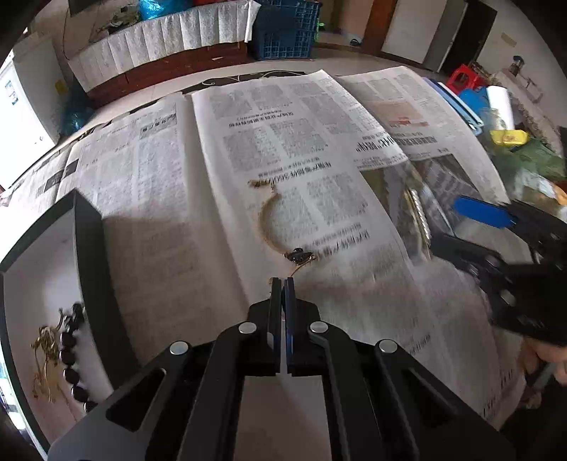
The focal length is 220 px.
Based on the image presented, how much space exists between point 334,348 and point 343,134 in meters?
0.197

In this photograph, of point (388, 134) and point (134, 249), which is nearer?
point (134, 249)

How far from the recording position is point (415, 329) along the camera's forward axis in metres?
0.123

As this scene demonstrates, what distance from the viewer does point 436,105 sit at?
23.6 cm

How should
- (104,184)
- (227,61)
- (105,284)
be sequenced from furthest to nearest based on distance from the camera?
(227,61), (104,184), (105,284)

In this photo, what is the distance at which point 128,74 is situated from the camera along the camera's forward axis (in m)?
0.840

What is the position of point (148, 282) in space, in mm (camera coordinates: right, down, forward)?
(-89, 33, 125)

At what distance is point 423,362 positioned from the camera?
112 millimetres

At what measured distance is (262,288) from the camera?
0.430ft

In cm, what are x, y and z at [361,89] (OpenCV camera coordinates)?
(11.9, -21.0, 25.5)

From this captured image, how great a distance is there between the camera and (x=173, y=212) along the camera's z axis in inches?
5.80

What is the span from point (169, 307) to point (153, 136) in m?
0.170

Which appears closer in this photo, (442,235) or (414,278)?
(442,235)

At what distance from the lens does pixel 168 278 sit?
0.128 meters

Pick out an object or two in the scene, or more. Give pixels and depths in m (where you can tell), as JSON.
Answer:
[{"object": "newspaper", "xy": [283, 141], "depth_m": 0.185}, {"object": "dark charm", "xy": [299, 255], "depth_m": 0.142}, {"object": "gold bracelet", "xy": [264, 221]}, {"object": "gold chain", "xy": [46, 348]}, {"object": "black box", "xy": [88, 248]}]

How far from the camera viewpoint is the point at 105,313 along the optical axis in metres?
0.095

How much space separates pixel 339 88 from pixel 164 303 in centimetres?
30.1

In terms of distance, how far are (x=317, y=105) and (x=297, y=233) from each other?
0.543 feet
